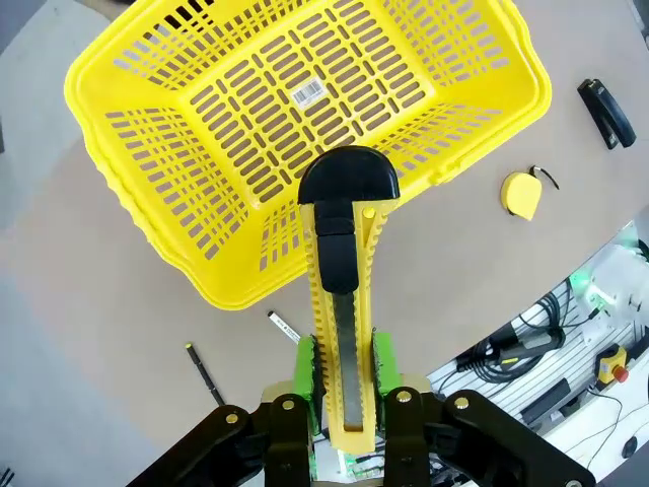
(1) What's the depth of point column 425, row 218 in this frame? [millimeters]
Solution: Roughly 476 millimeters.
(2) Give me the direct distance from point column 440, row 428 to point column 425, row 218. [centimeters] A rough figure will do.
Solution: Roughly 41 centimeters.
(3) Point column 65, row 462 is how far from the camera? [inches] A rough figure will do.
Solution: Roughly 71 inches.
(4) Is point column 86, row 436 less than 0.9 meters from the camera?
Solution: No.
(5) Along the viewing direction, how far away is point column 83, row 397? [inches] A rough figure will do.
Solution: Roughly 63 inches.
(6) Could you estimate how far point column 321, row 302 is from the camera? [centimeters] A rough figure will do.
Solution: Roughly 13 centimeters.
